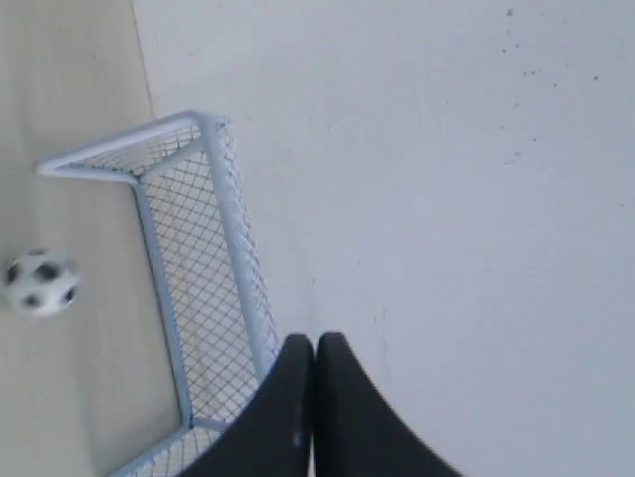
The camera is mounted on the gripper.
1. Would the centre of the photo get closer to the goal if the goal were nudged slightly rightward?
yes
2. Which way should the gripper drift, left or right, to steer clear of the ball?
right
3. Which one, the ball or the goal, is not the rightmost of the two?
the ball
